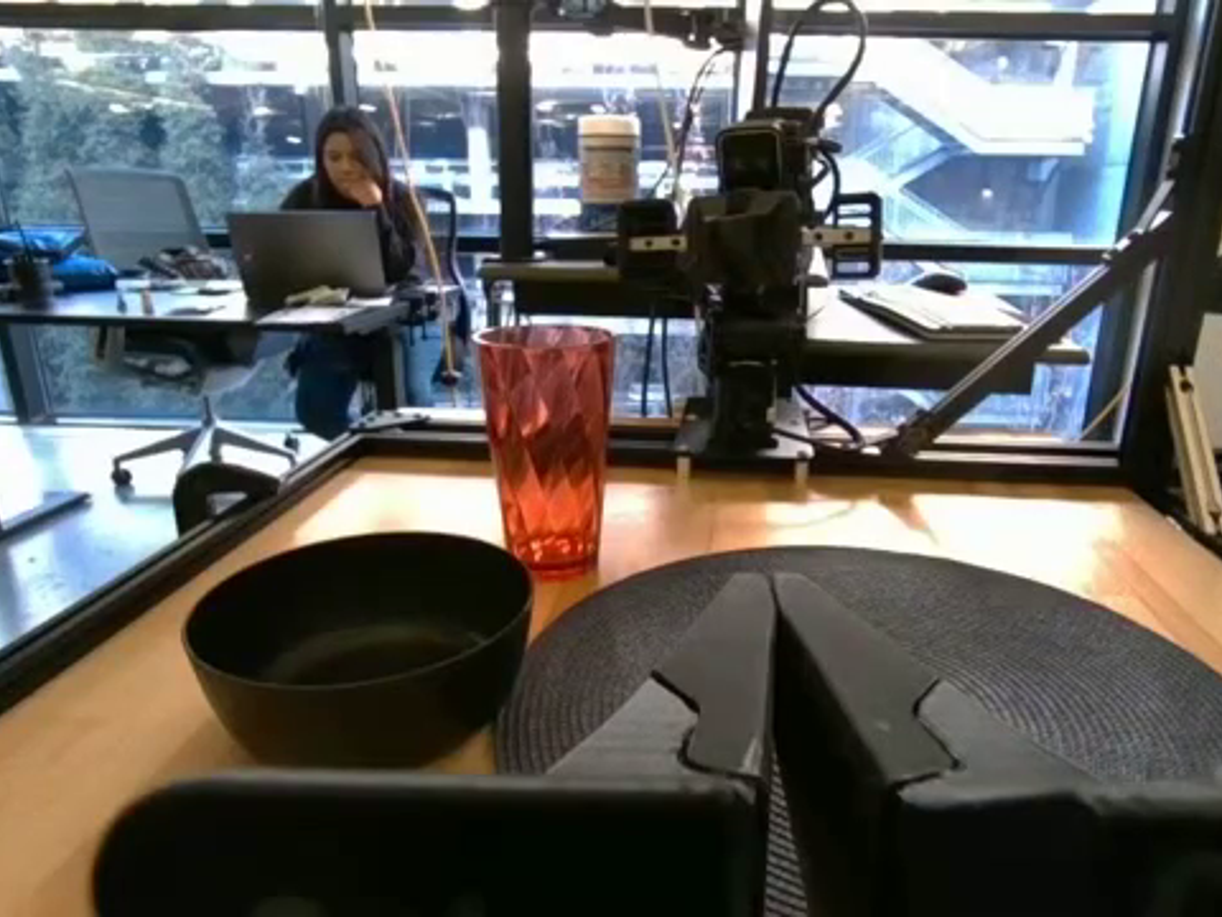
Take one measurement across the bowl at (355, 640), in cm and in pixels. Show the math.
True size: about 15.4 cm
Opposite edges: (187, 649), (523, 649)
Apparent size = 523 - 187 = 336 px
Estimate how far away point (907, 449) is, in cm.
77.7
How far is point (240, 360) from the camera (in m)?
2.813
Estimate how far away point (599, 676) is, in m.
0.439
